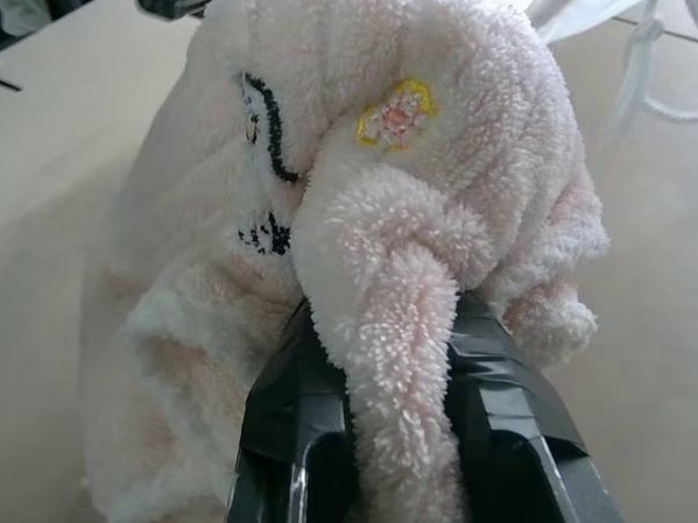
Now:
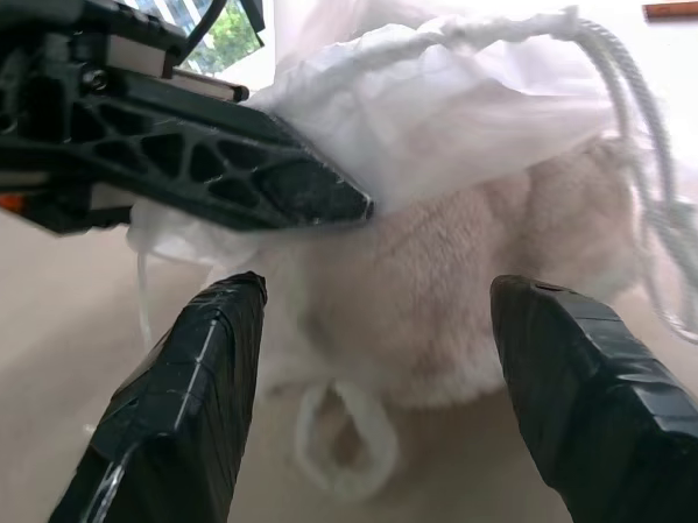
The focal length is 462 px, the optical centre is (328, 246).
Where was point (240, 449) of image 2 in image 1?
on the gripper
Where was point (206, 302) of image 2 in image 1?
on the gripper
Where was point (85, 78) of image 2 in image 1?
out of view
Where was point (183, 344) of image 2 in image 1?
on the gripper
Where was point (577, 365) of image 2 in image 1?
on the gripper
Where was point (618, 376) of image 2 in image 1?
on the gripper
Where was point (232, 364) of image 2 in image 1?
on the gripper
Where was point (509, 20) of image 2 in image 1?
out of view
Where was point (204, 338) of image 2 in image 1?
on the gripper
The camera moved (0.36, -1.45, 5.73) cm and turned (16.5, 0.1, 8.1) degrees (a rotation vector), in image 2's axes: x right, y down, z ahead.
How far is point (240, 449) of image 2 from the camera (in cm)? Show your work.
Same point in image 1: it moves with the camera, so can't triangulate
Depth ≈ 7.7 cm
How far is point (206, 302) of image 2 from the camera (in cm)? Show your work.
Same point in image 1: it moves with the camera, so can't triangulate
Depth ≈ 7.9 cm
